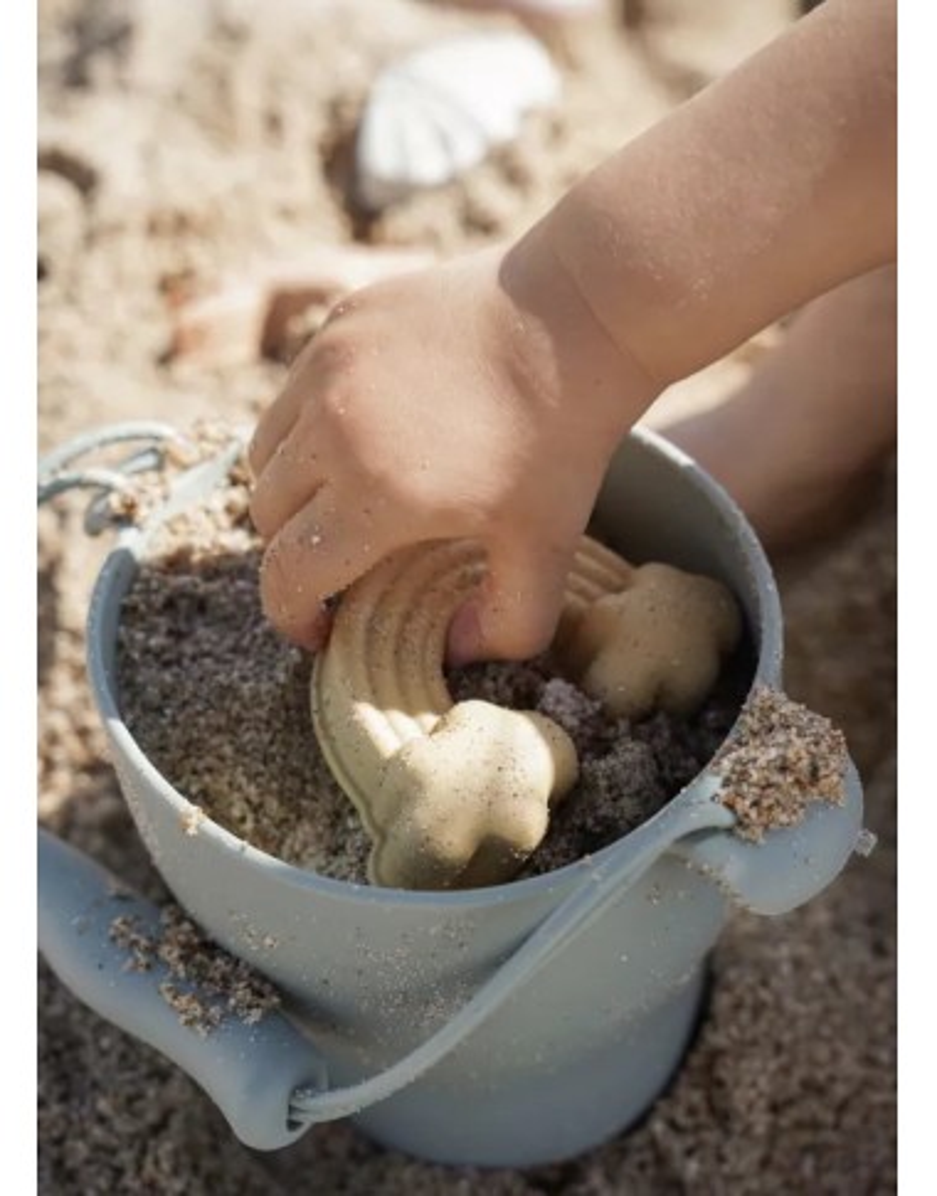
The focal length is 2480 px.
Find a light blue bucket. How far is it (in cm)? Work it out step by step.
Position in the image: (447, 967)
Opposite edges: (62, 975), (861, 812)
Apparent size = √((861 − 62)² + (975 − 812)²) = 815 px
True size ≈ 16.5 cm
Depth = focal length × true size ÷ apparent size = 2480 × 16.5 ÷ 815 = 50.2 cm
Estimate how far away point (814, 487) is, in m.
0.674
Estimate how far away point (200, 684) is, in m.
0.538
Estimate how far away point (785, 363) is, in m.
0.672
